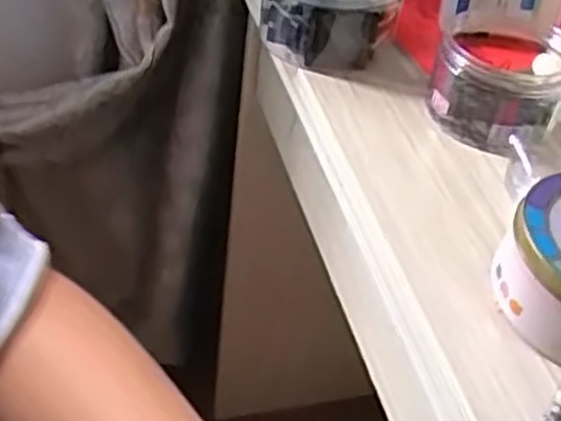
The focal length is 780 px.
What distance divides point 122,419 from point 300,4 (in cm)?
34.0

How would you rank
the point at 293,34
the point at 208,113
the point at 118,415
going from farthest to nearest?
1. the point at 208,113
2. the point at 293,34
3. the point at 118,415

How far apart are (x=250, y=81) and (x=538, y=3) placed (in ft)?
0.99

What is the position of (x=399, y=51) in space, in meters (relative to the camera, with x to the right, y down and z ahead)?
(0.084, -0.112, 0.554)

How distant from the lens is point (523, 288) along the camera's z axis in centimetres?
35.7

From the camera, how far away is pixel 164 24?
2.386ft

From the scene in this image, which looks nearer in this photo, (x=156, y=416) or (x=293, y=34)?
(x=156, y=416)

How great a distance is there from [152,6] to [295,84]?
0.865 ft

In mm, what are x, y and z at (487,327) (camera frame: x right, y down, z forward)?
(101, 57, 380)

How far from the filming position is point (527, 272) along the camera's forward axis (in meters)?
0.35

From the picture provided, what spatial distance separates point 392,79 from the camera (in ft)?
1.71

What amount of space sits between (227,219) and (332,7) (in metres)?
0.45

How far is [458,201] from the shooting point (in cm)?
44.6

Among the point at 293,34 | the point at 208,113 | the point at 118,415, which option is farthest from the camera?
the point at 208,113

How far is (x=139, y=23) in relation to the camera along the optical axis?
750 millimetres

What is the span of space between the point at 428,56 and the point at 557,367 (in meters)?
0.26

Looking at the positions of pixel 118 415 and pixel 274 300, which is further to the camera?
pixel 274 300

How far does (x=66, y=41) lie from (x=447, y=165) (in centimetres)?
55.6

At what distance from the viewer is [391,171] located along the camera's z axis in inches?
18.13

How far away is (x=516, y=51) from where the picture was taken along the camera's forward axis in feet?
1.81

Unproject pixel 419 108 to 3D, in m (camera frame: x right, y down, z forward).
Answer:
(0.090, -0.065, 0.504)

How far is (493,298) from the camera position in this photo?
390mm
